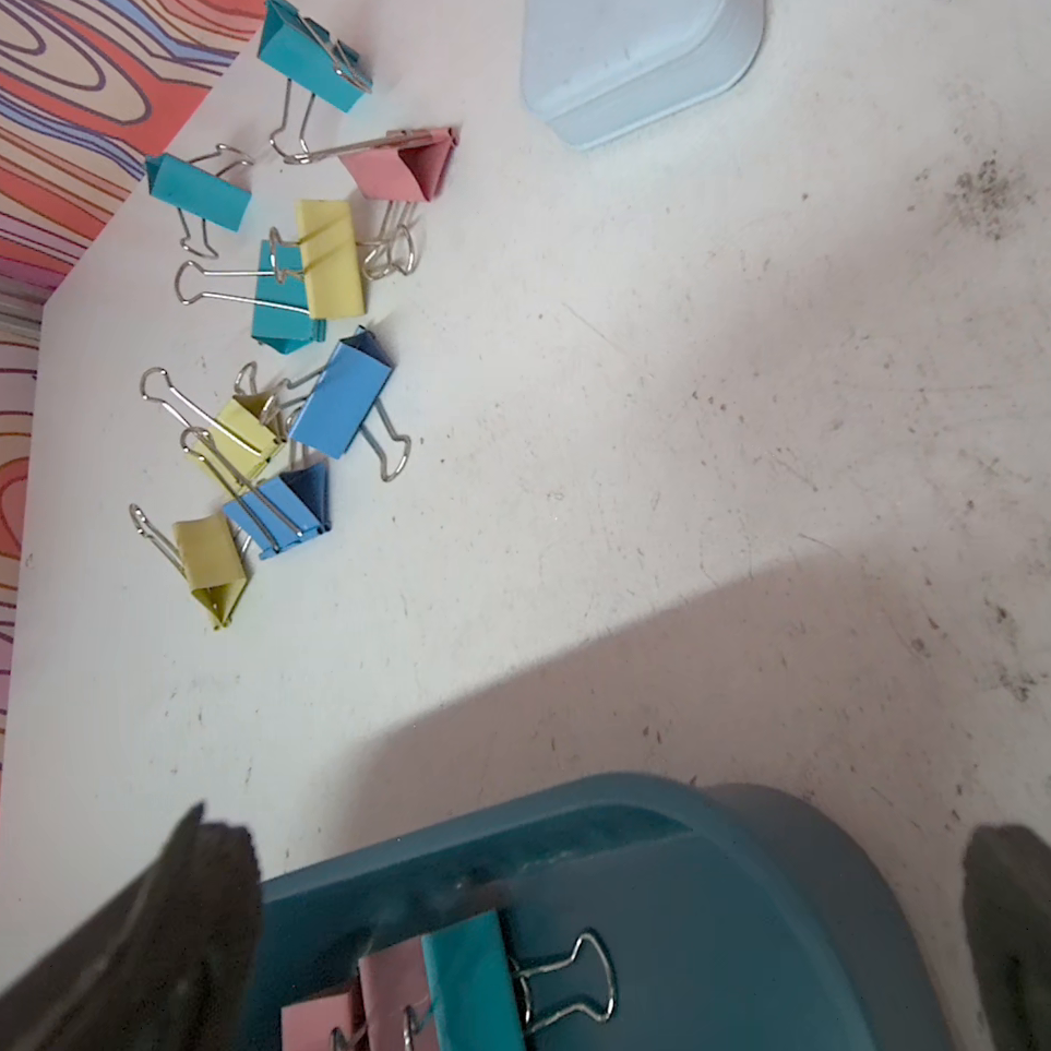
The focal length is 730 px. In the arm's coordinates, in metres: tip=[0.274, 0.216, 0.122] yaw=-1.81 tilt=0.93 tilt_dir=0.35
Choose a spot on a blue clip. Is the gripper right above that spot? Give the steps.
Blue clip: pixel (298, 46)
Going straight down, the gripper lands at: (899, 772)
Gap right in the image ~ -0.256 m
Gap up in the image ~ 0.305 m
Image right, in the arm's axes = (cos(yaw), sin(yaw)) = (cos(-1.81), sin(-1.81)) = (-0.237, -0.972)
Image up, in the arm's axes = (-sin(yaw), cos(yaw)) = (0.972, -0.237)
Move = gap right * image right + gap up * image up = -0.256 * (-0.237, -0.972) + 0.305 * (0.972, -0.237) = (0.357, 0.177) m
New position = tip + move = (0.274, 0.216) + (0.357, 0.177) = (0.631, 0.393) m
Distance to move = sqrt(0.357**2 + 0.177**2) = 0.398 m
Lined up (within 0.02 m)? 0.398 >= 0.02, so no
